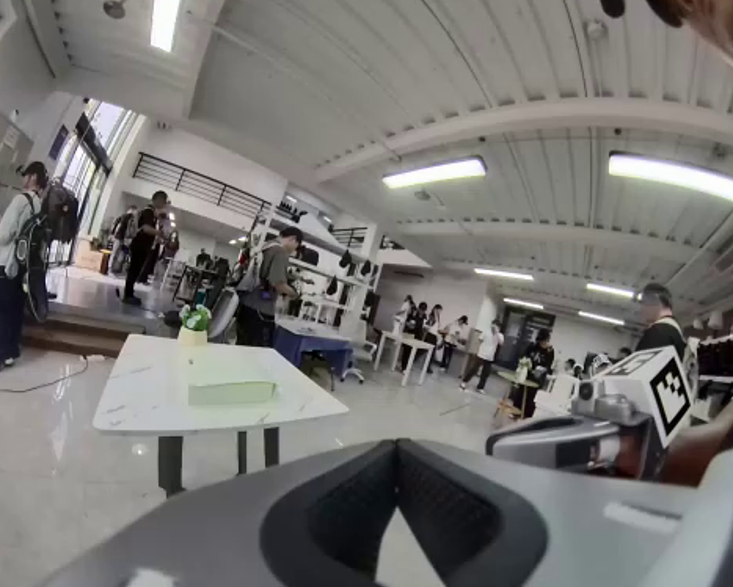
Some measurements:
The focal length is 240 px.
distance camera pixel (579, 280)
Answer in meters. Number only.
3.73
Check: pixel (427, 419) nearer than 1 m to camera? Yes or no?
No
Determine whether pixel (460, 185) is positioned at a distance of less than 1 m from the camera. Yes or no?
No
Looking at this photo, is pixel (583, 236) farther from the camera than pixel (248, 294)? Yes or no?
Yes
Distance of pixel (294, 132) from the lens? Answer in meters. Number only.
2.66
